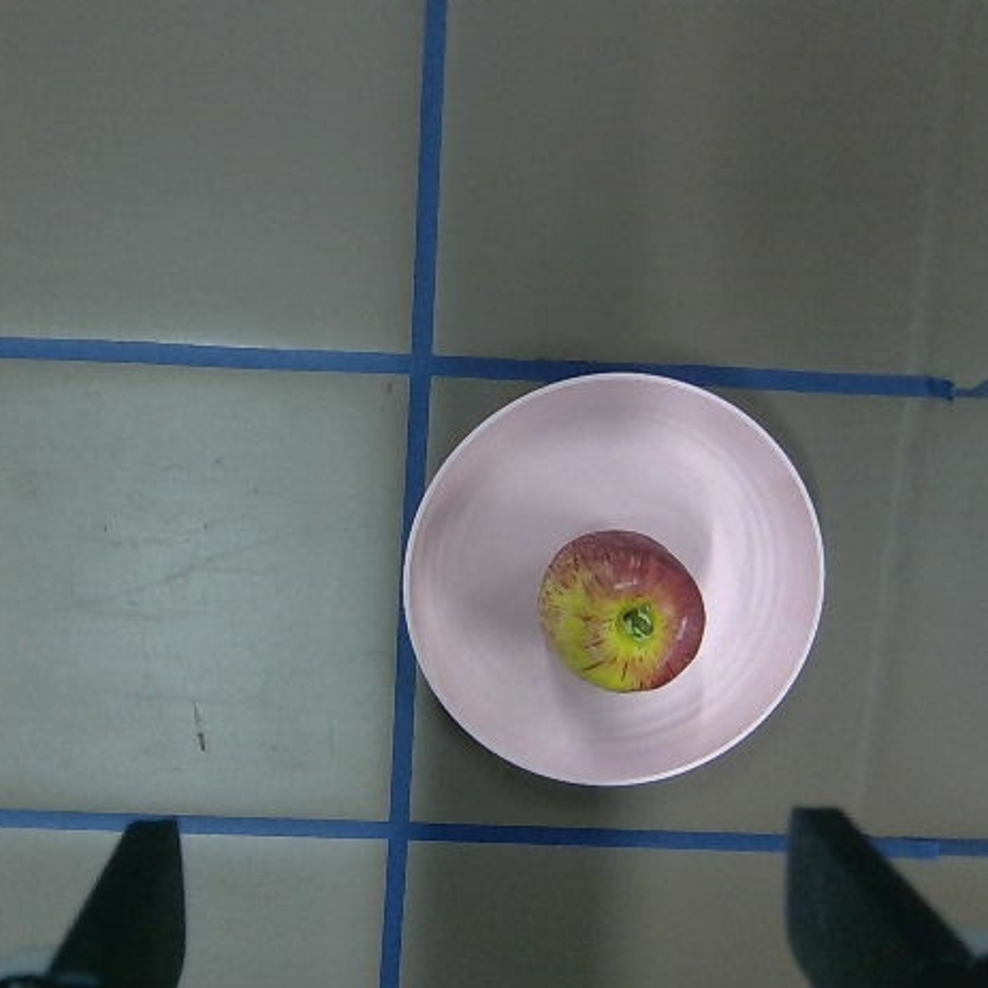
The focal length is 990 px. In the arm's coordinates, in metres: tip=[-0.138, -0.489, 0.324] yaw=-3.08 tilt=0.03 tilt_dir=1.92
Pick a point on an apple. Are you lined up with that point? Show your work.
Apple: at (624, 613)
Where the gripper would land: (421, 518)
Error right in the image ≈ 0.085 m
Error up in the image ≈ -0.034 m
Image right, in the arm's axes = (cos(yaw), sin(yaw)) = (cos(-3.08), sin(-3.08)) = (-0.998, -0.062)
Image up, in the arm's axes = (-sin(yaw), cos(yaw)) = (0.062, -0.998)
Move = error right × image right + error up × image up = 0.085 × (-0.998, -0.062) + (-0.034) × (0.062, -0.998) = (-0.087, 0.029) m
New position = tip + move = (-0.138, -0.489) + (-0.087, 0.029) = (-0.225, -0.460) m
Length of the move = √((-0.087)² + 0.029²) = 0.092 m
Lined up (within 0.02 m)? 0.092 ≥ 0.02, so no
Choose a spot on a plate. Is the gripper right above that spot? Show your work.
Plate: at (481, 585)
Where the gripper would land: (421, 518)
Error right in the image ≈ 0.030 m
Error up in the image ≈ -0.038 m
Image right, in the arm's axes = (cos(yaw), sin(yaw)) = (cos(-3.08), sin(-3.08)) = (-0.998, -0.062)
Image up, in the arm's axes = (-sin(yaw), cos(yaw)) = (0.062, -0.998)
Move = error right × image right + error up × image up = 0.030 × (-0.998, -0.062) + (-0.038) × (0.062, -0.998) = (-0.032, 0.036) m
New position = tip + move = (-0.138, -0.489) + (-0.032, 0.036) = (-0.170, -0.453) m
Length of the move = √((-0.032)² + 0.036²) = 0.048 m
Lined up (within 0.02 m)? 0.048 ≥ 0.02, so no
